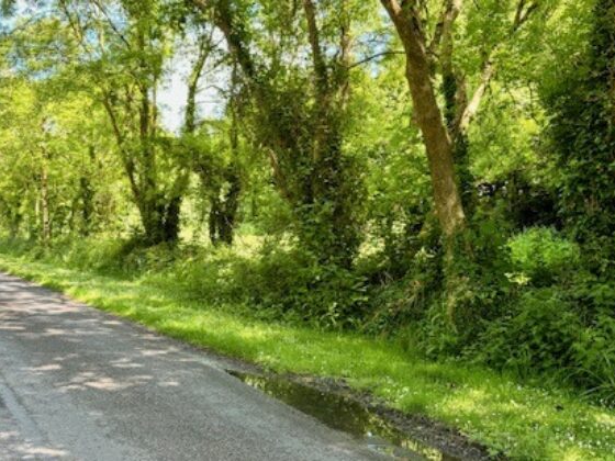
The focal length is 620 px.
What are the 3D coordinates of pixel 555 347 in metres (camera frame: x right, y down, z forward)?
(3.00, 1.43, 7.85)

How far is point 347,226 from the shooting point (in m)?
12.5

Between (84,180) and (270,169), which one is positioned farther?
(84,180)

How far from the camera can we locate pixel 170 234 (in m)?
22.6

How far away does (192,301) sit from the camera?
549 inches

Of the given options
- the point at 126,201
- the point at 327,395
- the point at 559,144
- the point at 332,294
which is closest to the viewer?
the point at 327,395

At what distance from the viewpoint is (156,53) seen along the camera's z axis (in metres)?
19.9

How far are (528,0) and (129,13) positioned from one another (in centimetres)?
1207

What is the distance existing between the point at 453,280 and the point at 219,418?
15.4 ft

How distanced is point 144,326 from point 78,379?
165 inches

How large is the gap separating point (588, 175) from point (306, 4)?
277 inches

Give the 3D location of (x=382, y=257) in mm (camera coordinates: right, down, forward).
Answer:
(1435, 521, 12141)

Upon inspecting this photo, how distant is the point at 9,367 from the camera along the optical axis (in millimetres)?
7622

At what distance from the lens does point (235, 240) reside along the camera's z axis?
19.7 meters

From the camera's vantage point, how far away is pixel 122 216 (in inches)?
1200

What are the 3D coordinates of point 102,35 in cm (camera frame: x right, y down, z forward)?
(-733, -699, 2153)

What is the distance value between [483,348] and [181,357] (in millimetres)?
4138

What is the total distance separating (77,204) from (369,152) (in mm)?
23010

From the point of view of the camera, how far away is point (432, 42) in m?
12.4

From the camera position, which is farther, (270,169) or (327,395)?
(270,169)

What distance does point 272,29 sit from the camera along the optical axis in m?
14.3

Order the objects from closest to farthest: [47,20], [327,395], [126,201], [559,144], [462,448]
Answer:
[462,448] → [327,395] → [559,144] → [47,20] → [126,201]

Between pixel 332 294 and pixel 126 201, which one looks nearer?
pixel 332 294
